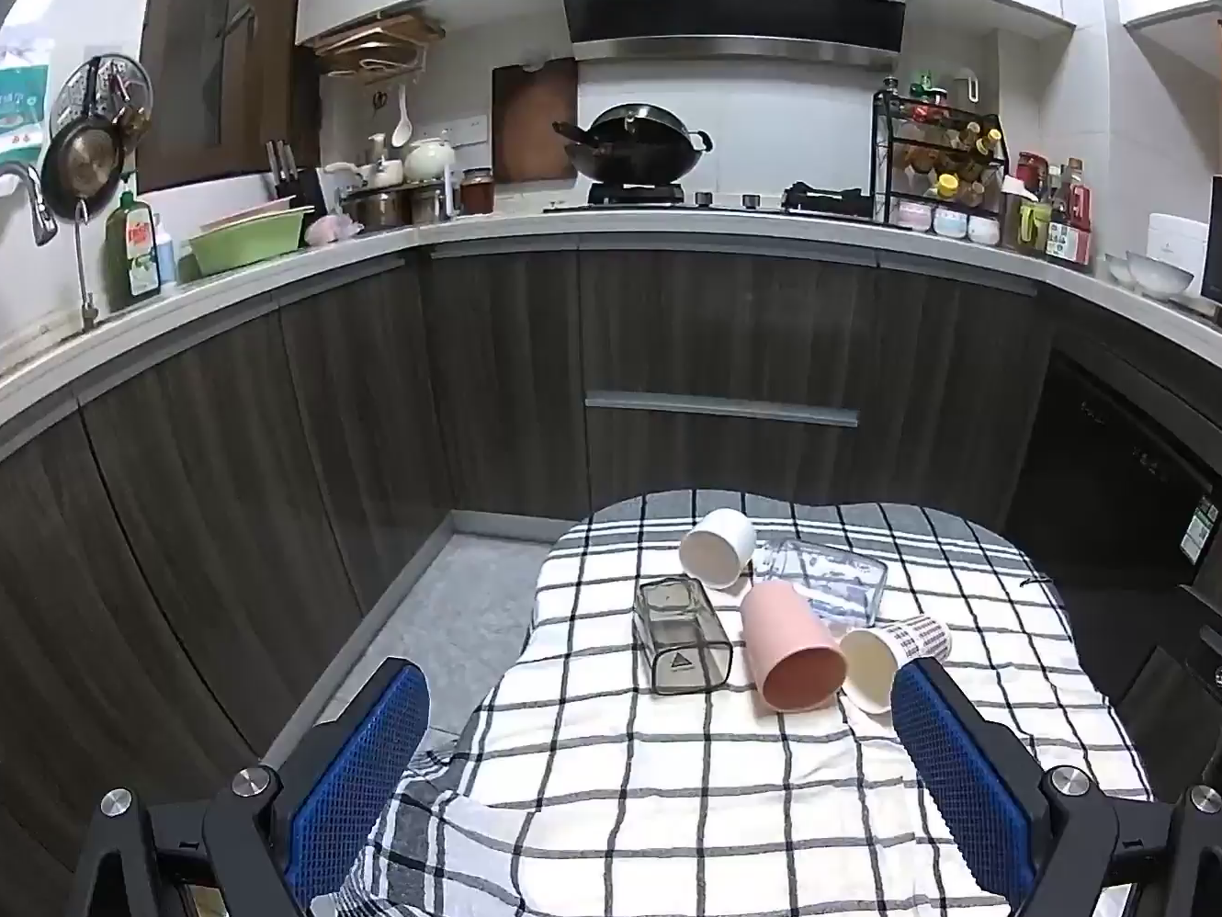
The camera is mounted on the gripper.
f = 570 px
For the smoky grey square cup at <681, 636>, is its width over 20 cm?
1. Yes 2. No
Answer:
2
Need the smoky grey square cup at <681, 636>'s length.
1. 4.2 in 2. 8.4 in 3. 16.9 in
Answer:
1
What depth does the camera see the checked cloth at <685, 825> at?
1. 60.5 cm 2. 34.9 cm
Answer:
2
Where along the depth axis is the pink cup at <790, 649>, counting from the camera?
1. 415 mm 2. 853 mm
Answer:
1
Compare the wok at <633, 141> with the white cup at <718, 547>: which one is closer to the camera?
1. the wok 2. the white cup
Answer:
2
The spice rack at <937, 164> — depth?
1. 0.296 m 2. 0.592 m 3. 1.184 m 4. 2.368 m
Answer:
3
